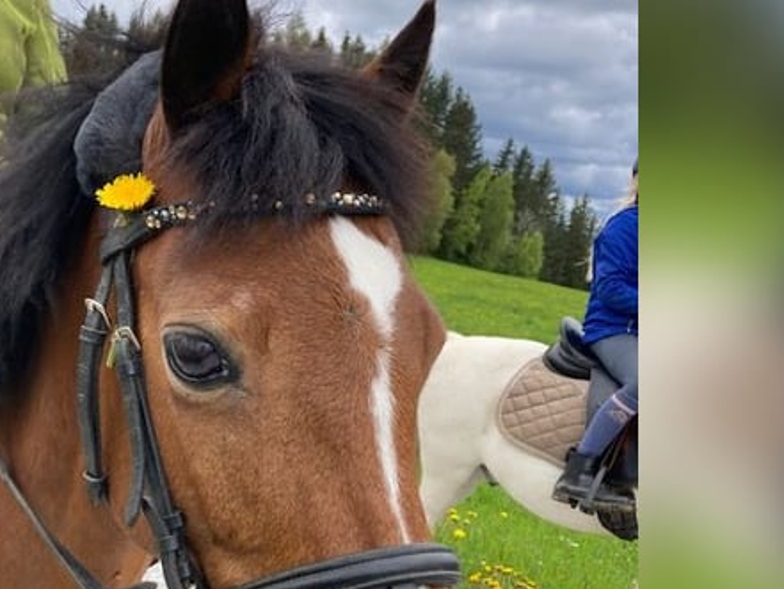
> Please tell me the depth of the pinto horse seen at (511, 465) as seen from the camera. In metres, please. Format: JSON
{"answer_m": 3.32}
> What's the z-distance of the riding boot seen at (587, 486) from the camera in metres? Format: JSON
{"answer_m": 3.02}
